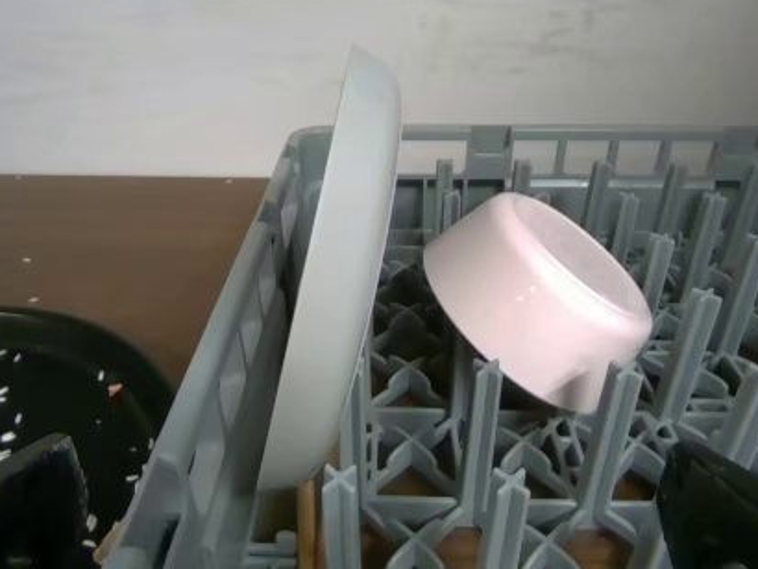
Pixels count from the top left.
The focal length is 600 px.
### Robot, how far are your fingertips from the bowl located at (538, 296) in meters?
0.186

